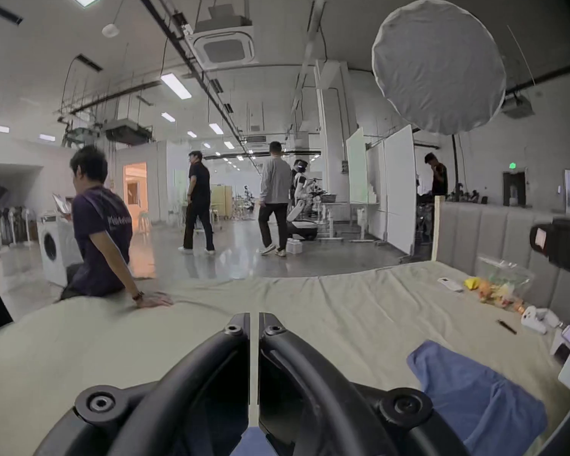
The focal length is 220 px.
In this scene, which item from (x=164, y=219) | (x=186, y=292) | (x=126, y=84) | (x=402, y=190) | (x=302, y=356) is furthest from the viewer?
(x=164, y=219)

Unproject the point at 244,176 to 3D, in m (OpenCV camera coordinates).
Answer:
(-1.365, -1.770, 7.208)

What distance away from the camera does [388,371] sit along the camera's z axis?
15.98 inches

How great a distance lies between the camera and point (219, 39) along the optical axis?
2226 mm

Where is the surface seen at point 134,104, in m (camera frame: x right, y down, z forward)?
(-4.757, -4.069, 5.094)

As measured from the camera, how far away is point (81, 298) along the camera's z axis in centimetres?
65.6

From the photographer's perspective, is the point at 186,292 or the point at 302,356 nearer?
the point at 302,356

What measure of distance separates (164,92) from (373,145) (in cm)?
617.8

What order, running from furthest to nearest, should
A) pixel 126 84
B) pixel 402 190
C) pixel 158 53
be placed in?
1. pixel 126 84
2. pixel 158 53
3. pixel 402 190

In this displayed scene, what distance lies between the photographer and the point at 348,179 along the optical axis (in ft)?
18.80

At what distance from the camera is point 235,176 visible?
7210 mm

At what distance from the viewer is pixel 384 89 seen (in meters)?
1.06

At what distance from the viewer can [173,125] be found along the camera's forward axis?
6.76 m

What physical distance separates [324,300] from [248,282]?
383 millimetres

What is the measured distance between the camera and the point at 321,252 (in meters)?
3.29

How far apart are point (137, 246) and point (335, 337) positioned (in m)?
4.62

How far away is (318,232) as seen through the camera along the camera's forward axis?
4.65 metres

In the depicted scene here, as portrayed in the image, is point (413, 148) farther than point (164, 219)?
No

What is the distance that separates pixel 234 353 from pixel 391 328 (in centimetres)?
66.8

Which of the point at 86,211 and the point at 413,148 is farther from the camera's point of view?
the point at 413,148

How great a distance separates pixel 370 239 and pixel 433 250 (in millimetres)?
2892

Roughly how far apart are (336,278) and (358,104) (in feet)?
23.46

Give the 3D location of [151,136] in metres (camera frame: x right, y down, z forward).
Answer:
(-4.526, -3.171, 6.028)
